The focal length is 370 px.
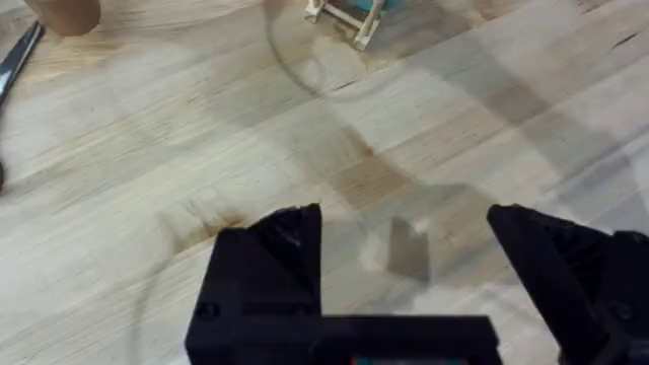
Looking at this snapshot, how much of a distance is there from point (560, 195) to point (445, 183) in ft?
0.484

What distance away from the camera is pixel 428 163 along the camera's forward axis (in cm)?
43.3

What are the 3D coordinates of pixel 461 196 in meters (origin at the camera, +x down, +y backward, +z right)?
(0.012, -0.432, 0.164)

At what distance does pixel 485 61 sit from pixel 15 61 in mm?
536

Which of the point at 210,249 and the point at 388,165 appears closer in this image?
the point at 210,249

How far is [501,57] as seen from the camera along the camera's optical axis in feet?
1.561

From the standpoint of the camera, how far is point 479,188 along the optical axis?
1.432ft

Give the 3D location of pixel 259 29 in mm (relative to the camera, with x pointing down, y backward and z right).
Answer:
(-185, -437, -74)

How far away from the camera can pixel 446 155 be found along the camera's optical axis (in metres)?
0.439

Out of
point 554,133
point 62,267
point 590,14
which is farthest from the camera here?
point 590,14

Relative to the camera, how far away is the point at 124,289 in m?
0.363

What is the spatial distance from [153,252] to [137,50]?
0.226 m

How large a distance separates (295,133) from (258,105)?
53 millimetres

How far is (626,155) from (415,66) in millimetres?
296

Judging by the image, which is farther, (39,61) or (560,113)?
(560,113)

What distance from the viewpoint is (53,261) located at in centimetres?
35.9

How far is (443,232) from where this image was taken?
42.0 centimetres

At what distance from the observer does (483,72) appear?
18.42 inches

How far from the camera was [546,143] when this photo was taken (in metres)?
0.461

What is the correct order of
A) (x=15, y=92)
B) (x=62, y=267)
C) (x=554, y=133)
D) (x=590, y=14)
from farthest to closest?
(x=590, y=14), (x=554, y=133), (x=15, y=92), (x=62, y=267)

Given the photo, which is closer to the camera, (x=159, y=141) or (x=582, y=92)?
(x=159, y=141)

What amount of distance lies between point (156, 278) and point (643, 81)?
0.657 meters

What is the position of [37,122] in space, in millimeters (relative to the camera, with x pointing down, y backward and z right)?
(-66, -382, -295)
